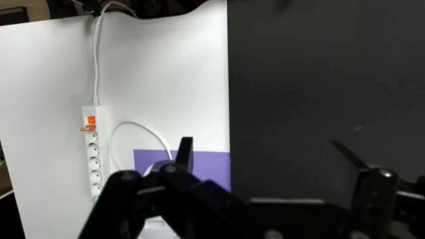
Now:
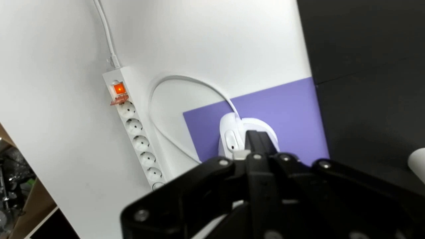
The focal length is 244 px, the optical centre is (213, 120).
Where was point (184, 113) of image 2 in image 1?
[134, 150]
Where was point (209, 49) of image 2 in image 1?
[163, 112]
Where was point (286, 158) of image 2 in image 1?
on the gripper
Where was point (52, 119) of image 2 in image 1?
[35, 124]
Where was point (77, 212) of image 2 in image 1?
[27, 202]
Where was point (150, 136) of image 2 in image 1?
[103, 160]
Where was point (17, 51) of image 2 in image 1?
[27, 69]
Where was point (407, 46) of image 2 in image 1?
[294, 152]
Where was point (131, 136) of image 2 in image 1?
[89, 155]
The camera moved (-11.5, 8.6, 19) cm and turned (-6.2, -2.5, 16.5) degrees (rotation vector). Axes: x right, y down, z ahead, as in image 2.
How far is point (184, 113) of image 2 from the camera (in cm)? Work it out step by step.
Same point in image 1: (134, 150)
Lens distortion: small
Corrected for the turn = (134, 150) rotated by (6.2, 2.5, -16.5) degrees = (154, 143)
Shift in x = 154 - 184 = -30 px
Pixels from centre = 154 - 213 = -59 px
Depth = (focal length * move right - pixels from centre * move ahead) / shift = (244 * (-11.5) - (-59) * 19) / (-30) = (-2806 - (-1121)) / (-30) = -1685 / (-30) = 56.2 cm
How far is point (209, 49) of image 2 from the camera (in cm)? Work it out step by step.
Same point in image 1: (163, 112)
Lens distortion: small
Corrected for the turn = (163, 112) rotated by (6.2, 2.5, -16.5) degrees = (170, 99)
Shift in y = 99 - 49 = 50 px
Pixels from centre = 99 - 120 = -21 px
Depth = (focal length * move down - pixels from centre * move ahead) / shift = (244 * 8.6 - (-21) * 19) / 50 = (2098.4 - (-399)) / 50 = 2497.4 / 50 = 49.9 cm
